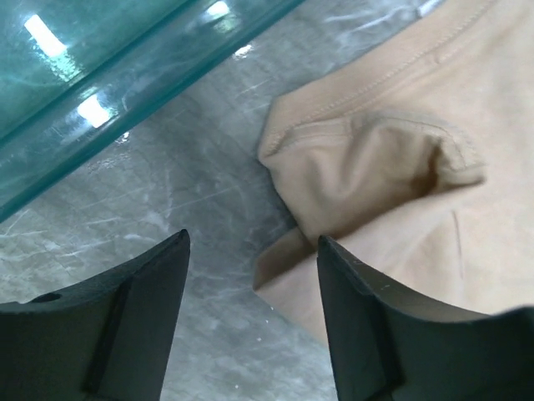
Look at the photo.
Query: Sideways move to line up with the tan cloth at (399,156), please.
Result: right by 78 millimetres
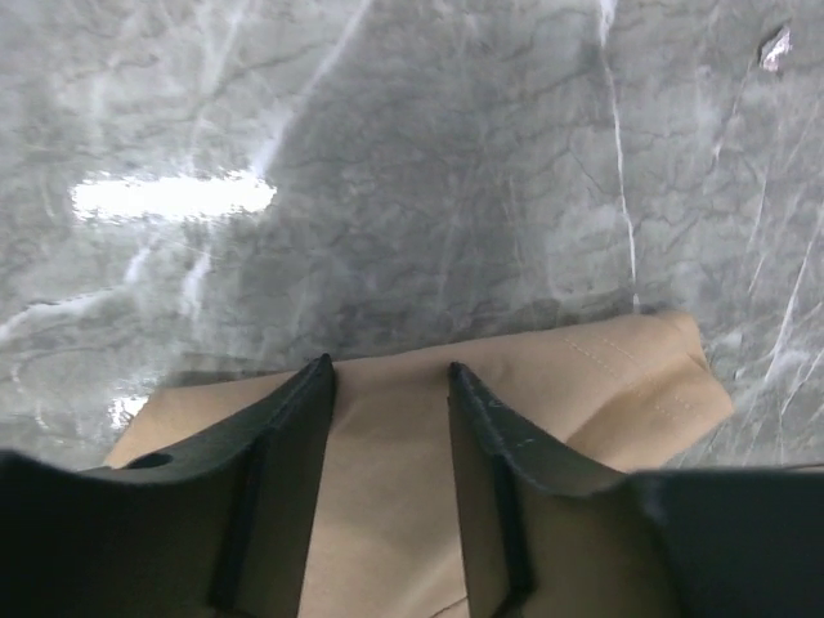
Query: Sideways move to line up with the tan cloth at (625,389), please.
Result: right by 76 millimetres
